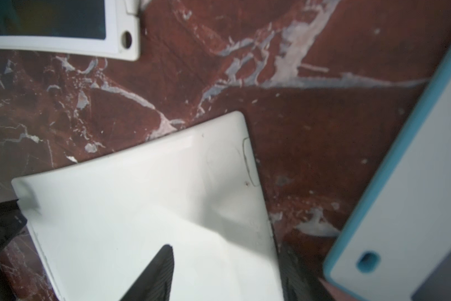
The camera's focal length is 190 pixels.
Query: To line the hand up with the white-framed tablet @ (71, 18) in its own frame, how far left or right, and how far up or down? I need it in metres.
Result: left: 0.093 meters, then up: 0.102 meters
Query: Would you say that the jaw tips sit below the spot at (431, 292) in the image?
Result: no
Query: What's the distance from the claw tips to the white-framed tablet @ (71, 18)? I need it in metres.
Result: 0.154 meters
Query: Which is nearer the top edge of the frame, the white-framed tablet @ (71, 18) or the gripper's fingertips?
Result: the white-framed tablet @ (71, 18)
